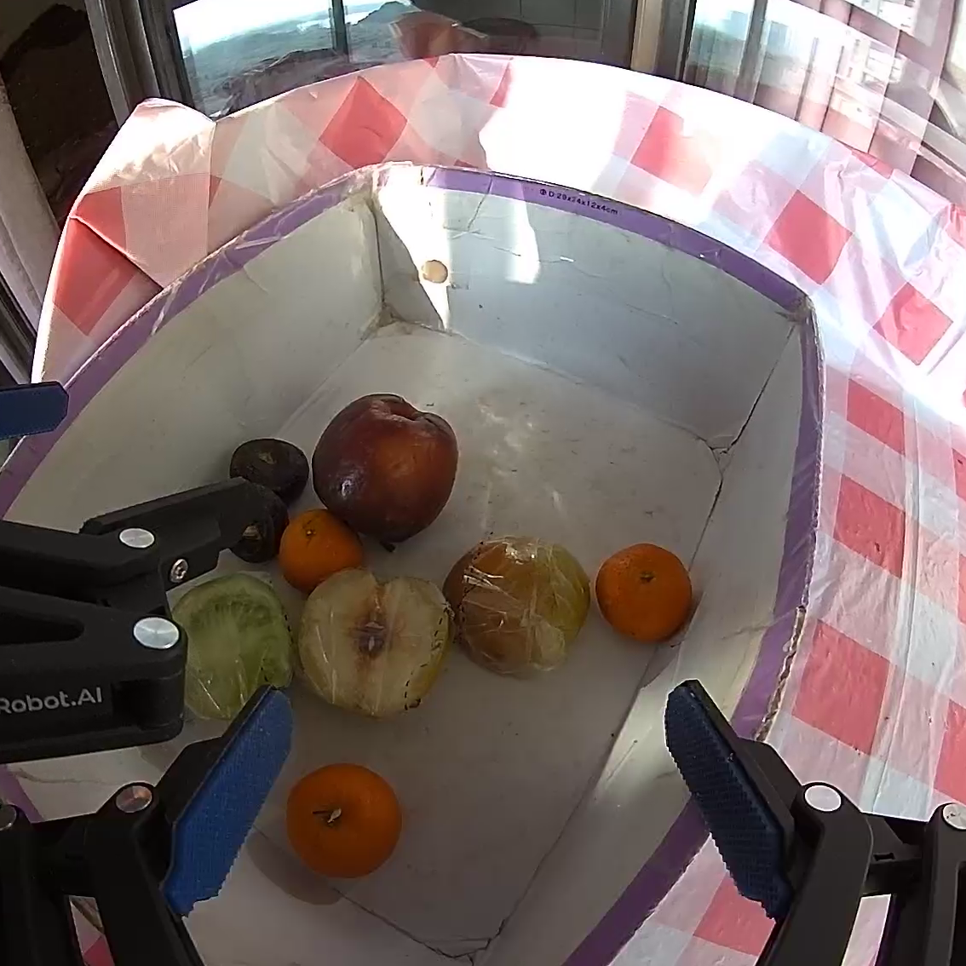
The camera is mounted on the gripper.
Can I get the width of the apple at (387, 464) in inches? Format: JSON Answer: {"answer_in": 2.5}
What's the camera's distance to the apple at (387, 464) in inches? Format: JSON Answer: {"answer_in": 8.2}
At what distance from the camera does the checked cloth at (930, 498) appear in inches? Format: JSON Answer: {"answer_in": 10.5}
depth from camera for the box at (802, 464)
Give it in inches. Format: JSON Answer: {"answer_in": 5.6}
